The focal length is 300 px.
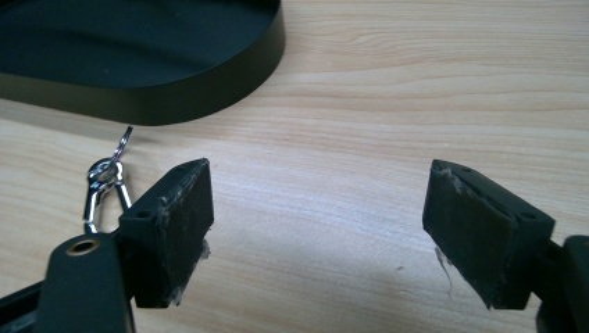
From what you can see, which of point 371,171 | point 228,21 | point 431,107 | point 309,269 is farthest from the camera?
point 228,21

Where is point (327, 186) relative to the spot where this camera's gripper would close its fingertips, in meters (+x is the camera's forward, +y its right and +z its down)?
(0.034, 0.007, 0.003)

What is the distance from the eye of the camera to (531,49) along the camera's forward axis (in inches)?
7.49

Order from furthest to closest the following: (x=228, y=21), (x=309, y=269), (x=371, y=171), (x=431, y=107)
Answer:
(x=228, y=21) → (x=431, y=107) → (x=371, y=171) → (x=309, y=269)

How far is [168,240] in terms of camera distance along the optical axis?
0.223 feet

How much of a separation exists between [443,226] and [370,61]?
140 mm

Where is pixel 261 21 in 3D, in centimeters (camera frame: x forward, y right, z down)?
(23.1, -2.5, -11.1)

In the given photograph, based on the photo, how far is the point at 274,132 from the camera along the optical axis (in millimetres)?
169

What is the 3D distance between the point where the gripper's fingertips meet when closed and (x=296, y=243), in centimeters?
3.4

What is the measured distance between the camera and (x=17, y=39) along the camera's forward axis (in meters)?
0.251

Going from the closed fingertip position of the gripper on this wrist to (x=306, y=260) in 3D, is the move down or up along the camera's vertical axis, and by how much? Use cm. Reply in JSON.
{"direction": "down", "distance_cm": 3.3}

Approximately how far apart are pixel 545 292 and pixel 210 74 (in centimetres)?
15.7

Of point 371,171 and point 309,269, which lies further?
point 371,171

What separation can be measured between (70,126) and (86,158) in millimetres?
34

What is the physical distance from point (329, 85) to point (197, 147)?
88mm

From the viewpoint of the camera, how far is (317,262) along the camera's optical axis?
12.6 centimetres

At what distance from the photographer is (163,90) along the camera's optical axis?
0.159m

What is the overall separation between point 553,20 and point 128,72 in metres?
0.295

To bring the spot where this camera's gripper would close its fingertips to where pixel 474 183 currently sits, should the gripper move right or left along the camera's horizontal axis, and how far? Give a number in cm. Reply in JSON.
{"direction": "right", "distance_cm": 3.8}

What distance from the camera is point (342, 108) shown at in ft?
0.574

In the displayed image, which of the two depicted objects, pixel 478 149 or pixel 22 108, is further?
pixel 22 108

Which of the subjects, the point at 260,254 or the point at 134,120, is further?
the point at 134,120

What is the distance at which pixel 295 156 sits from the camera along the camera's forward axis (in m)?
0.158

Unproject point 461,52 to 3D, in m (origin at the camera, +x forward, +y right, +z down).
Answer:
(0.195, 0.109, -0.074)

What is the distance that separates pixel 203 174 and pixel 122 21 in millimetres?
236

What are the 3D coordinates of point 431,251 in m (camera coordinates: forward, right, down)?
(0.124, 0.057, 0.035)

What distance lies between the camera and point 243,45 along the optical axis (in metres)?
0.216
